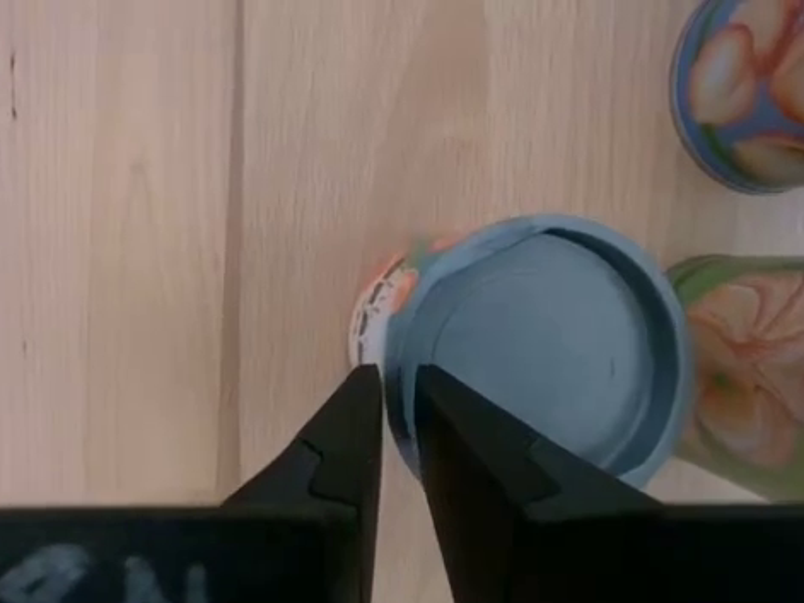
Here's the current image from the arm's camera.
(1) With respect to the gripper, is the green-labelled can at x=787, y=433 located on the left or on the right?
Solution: It's right for the green-labelled can at x=787, y=433.
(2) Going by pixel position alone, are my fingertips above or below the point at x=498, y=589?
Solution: In the picture, the fingertips are above the point at x=498, y=589.
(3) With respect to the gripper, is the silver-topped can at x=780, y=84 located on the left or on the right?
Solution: It's right for the silver-topped can at x=780, y=84.
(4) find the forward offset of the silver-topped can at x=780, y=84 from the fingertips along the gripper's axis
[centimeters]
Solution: 5.2 centimeters more.
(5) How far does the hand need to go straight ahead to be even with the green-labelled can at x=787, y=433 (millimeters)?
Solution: Something like 5 millimeters.
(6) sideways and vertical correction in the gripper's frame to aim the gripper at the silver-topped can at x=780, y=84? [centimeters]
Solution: Move 9.8 centimeters to the right and 6.0 centimeters up.
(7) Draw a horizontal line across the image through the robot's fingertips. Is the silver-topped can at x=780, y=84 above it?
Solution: Yes.
